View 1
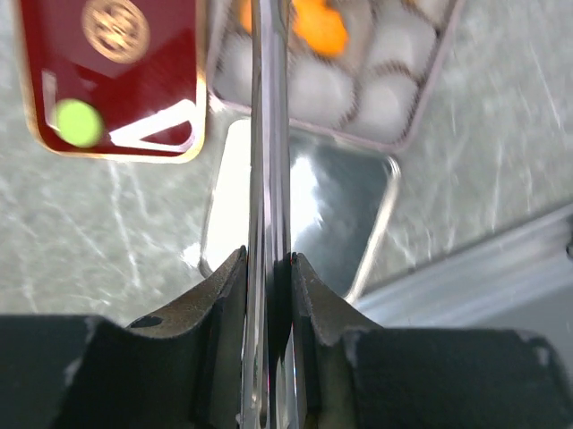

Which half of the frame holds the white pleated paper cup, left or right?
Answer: right
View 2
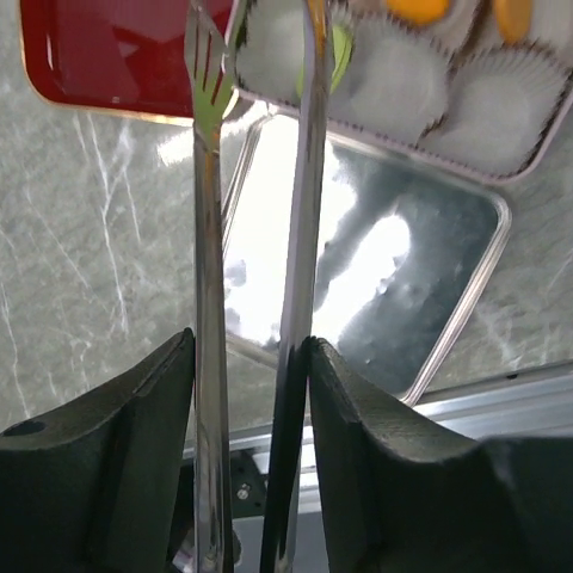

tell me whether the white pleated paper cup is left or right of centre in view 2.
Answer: right
